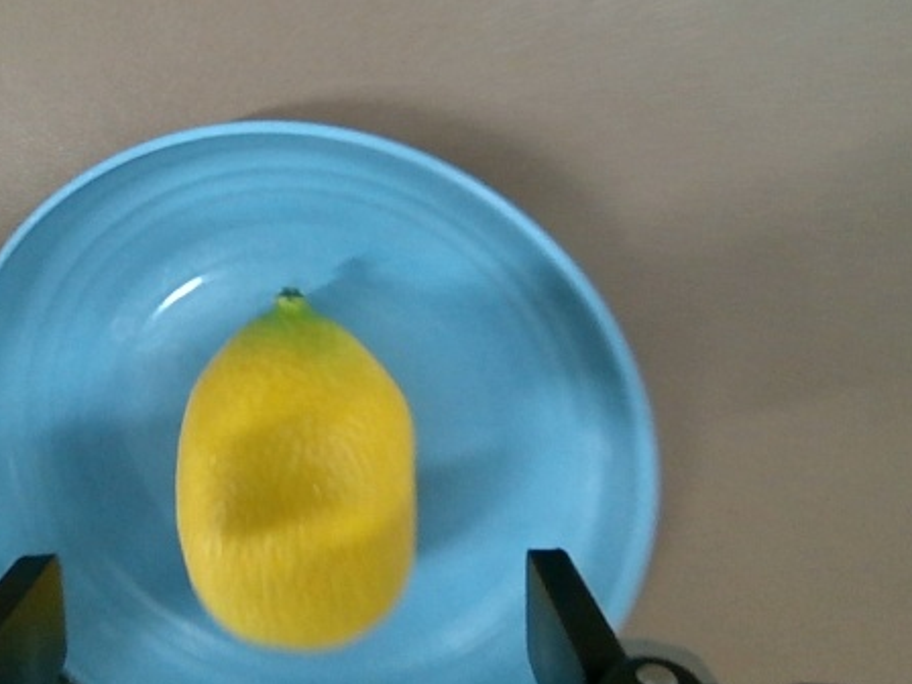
Ranking the lemon and the blue plate by depth, the farther comes out as the blue plate.
The longest measurement of the lemon is around 8.9 cm.
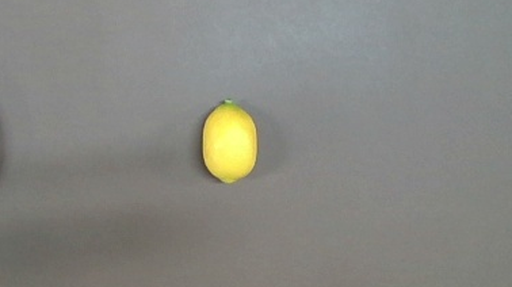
The longest measurement of the yellow lemon is around 9.3 cm.
